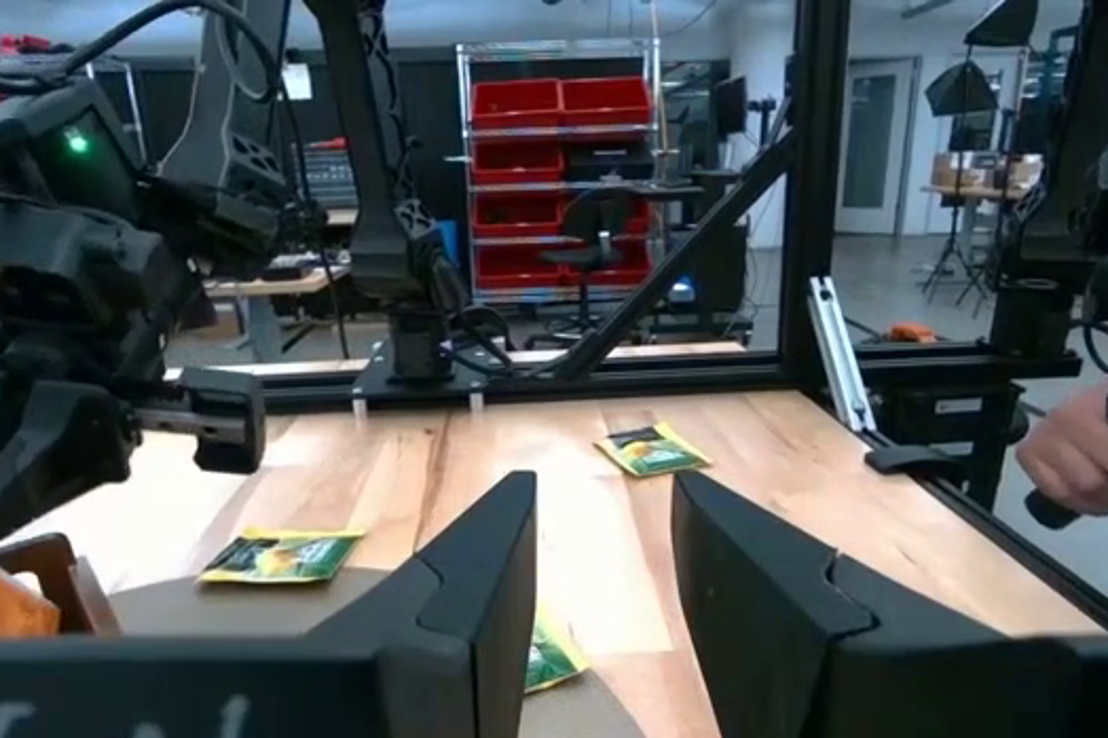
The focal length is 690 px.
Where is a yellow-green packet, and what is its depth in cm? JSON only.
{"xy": [269, 557], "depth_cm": 38.8}
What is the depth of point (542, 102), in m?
3.876
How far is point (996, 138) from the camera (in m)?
4.179
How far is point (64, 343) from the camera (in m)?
0.299
